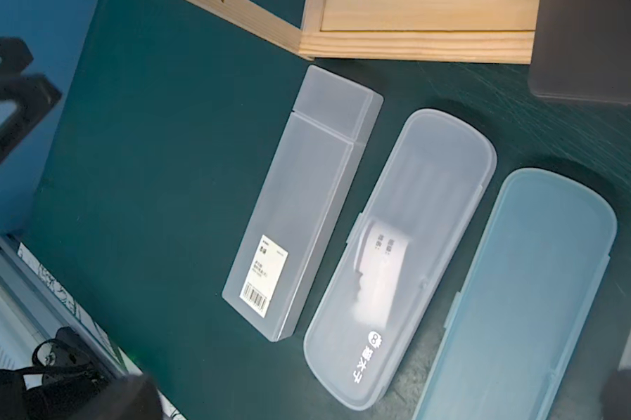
Q1. What length does the frosted barcode case located at x=329, y=124 have? Roughly is fine.
A1. roughly 21 centimetres

Q2. How far does the camera sit from the frosted barcode case located at x=329, y=124? Roughly is fine.
A2. roughly 41 centimetres

